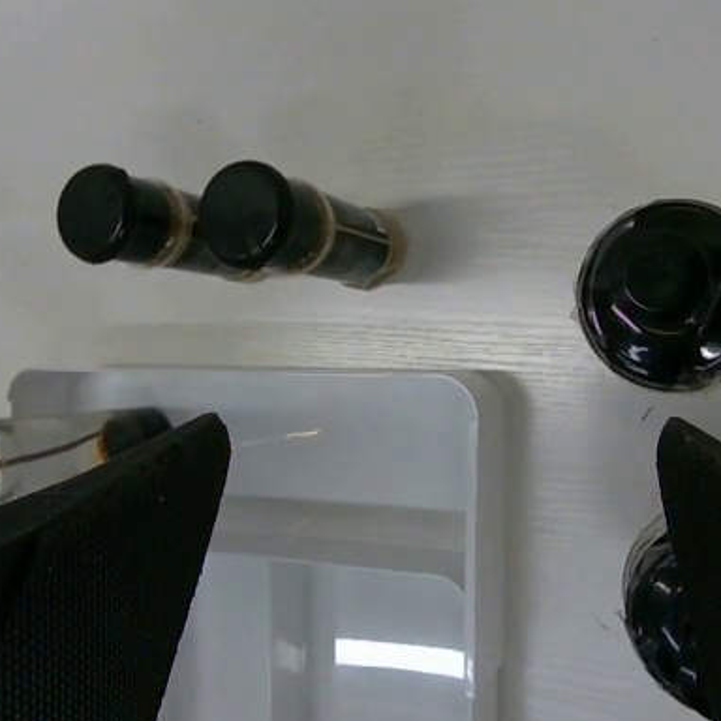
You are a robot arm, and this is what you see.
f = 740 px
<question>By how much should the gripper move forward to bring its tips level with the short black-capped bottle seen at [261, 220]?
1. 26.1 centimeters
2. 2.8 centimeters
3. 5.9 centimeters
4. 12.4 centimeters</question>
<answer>4</answer>
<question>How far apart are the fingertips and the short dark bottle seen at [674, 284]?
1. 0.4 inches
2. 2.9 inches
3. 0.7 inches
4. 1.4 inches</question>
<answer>2</answer>
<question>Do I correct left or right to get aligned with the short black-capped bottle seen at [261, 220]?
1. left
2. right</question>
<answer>1</answer>
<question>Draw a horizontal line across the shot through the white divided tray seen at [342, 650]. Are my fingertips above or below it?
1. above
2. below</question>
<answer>1</answer>
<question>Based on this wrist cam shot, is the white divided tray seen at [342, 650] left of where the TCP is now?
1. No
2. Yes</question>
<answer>2</answer>
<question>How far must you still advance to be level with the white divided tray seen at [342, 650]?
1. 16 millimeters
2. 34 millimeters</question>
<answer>2</answer>
